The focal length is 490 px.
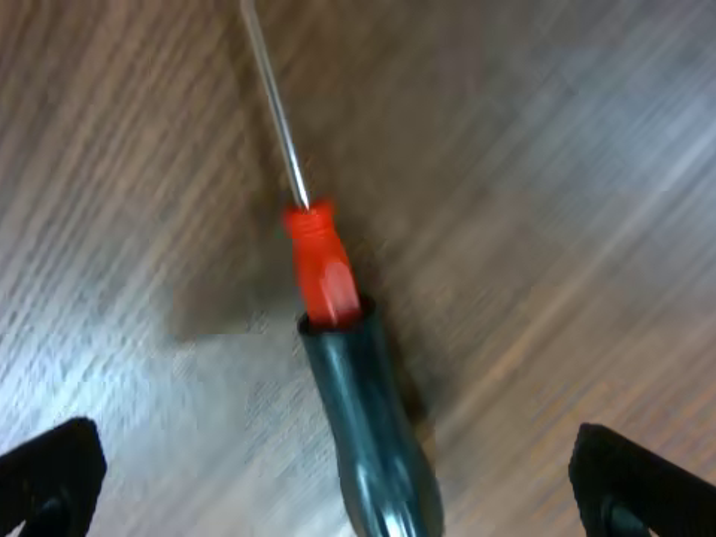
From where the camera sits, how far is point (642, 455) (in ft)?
0.258

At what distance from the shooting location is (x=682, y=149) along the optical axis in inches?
4.10

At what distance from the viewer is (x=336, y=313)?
0.321 ft

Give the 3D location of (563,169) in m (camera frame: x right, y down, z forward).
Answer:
(0.043, -0.021, 0.104)

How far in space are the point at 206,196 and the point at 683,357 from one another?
12.0 cm

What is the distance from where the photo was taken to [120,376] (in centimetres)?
11.5

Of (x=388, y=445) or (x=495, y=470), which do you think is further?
(x=495, y=470)

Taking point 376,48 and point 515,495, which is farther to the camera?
point 515,495

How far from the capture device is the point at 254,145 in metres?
0.098

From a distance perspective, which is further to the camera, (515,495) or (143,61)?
(515,495)

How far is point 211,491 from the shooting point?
12.9 cm

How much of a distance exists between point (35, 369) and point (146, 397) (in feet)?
0.089

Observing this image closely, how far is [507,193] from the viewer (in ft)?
0.344

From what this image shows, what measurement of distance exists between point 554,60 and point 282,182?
5.9cm

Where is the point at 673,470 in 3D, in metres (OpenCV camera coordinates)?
(0.047, 0.030, 0.074)

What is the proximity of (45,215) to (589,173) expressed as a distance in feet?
0.382

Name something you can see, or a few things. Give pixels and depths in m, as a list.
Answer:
- screwdriver (348, 358): 0.100 m

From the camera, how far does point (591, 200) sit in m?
0.107
